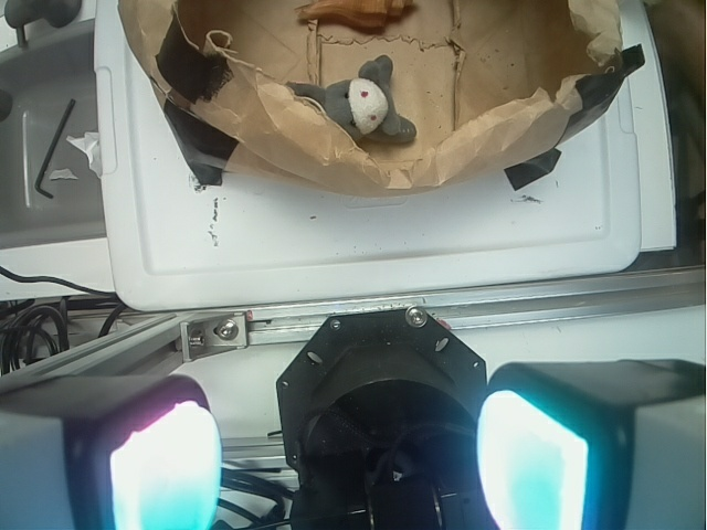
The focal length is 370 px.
Which would the camera see as farther away: the spot at pixel (325,201) or the mouse at (365,105)? Reply in plain English.
=> Of the two, the spot at pixel (325,201) and the mouse at (365,105), the farther is the spot at pixel (325,201).
Find the depth of the spot at pixel (411,19). I need it in cm. Reply in plain English.
=> Measured from the camera, the spot at pixel (411,19) is 25.9 cm away.
The spot at pixel (402,95) is how far from the camera (cm)? Reply in plain English.
=> The distance from the camera to the spot at pixel (402,95) is 25.8 cm.
Give me the depth of the spot at pixel (466,67). I need it in cm. Reply in plain English.
=> From the lens, the spot at pixel (466,67) is about 25.4 cm away.
